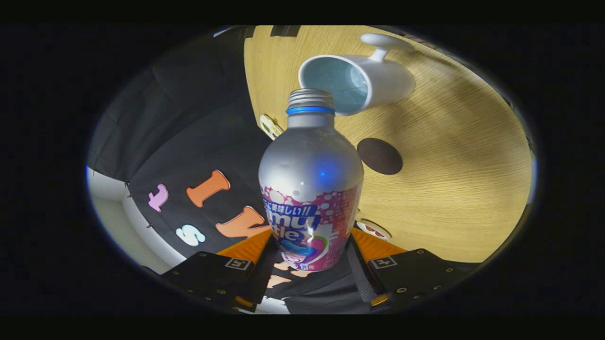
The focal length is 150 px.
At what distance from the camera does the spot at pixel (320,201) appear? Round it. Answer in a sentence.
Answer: From the look of it, the spot at pixel (320,201) is 8 centimetres from the camera.
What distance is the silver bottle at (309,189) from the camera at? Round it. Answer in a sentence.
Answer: Relative to the camera, the silver bottle at (309,189) sits at a depth of 8 centimetres.
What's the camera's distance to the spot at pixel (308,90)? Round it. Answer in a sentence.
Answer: Looking through the camera, the spot at pixel (308,90) is about 8 centimetres away.
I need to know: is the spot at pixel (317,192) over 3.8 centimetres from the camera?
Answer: Yes
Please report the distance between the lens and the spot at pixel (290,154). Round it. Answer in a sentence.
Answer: The camera is separated from the spot at pixel (290,154) by 8 centimetres.
